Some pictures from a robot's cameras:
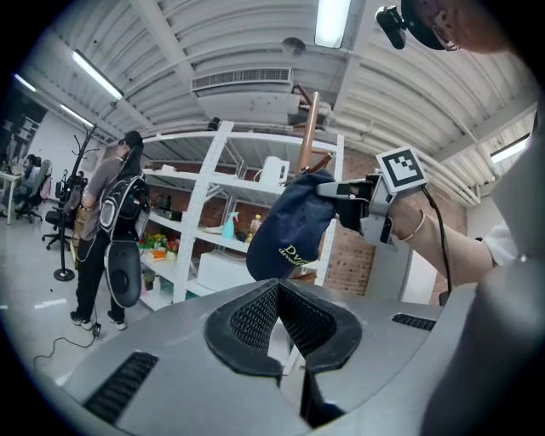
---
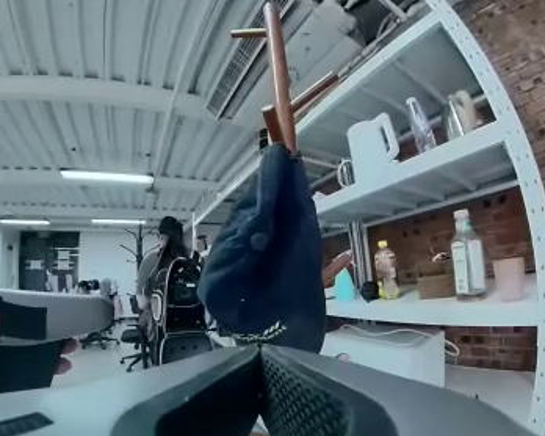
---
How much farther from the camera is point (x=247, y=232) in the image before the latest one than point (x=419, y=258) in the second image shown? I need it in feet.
0.9 feet.
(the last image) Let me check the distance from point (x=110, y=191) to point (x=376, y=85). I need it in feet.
15.3 feet.
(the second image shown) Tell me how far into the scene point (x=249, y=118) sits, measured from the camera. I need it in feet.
7.0 feet.
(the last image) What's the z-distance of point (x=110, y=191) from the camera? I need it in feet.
12.9 feet.
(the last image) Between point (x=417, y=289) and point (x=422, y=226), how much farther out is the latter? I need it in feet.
0.9 feet.
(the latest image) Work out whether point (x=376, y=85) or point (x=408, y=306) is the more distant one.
Point (x=376, y=85).
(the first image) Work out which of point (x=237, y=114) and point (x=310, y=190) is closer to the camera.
Point (x=310, y=190).
